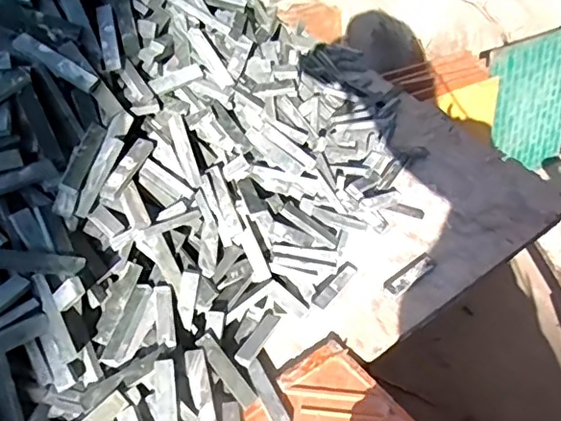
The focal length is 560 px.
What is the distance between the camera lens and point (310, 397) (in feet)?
1.386

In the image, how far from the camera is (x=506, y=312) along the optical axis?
0.979m

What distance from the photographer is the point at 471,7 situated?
107.1cm

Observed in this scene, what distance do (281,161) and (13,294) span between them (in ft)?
0.758

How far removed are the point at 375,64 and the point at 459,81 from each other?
15.4 cm

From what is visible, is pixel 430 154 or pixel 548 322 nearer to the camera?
pixel 430 154

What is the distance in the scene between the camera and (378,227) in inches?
21.02

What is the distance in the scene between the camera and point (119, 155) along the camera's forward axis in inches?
16.25

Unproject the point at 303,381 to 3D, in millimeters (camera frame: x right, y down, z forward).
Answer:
(18, 132, 433)

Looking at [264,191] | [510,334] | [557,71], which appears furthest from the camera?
[557,71]

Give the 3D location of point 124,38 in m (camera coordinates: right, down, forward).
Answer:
(-0.124, -0.137, 0.454)

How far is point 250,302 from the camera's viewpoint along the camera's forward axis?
46.8cm

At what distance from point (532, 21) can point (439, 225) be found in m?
0.810

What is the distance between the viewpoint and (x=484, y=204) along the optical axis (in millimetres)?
577

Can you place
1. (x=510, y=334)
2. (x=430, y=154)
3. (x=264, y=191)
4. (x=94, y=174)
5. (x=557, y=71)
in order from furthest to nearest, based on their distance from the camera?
(x=557, y=71)
(x=510, y=334)
(x=430, y=154)
(x=264, y=191)
(x=94, y=174)

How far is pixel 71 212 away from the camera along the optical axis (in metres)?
0.393

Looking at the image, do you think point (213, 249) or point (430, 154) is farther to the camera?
point (430, 154)

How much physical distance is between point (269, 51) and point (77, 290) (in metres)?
0.312

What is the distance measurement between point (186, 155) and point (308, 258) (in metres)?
0.143

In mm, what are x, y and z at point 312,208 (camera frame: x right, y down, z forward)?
(31, -2, 532)

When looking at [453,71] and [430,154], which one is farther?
[453,71]

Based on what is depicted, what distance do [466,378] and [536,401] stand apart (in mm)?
109

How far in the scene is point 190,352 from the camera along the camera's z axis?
411 millimetres
